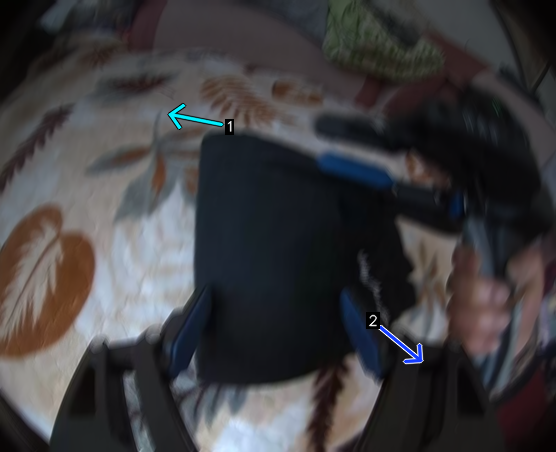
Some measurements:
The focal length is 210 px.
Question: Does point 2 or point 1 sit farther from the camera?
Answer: point 1

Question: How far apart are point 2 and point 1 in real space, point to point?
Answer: ~30.6 cm

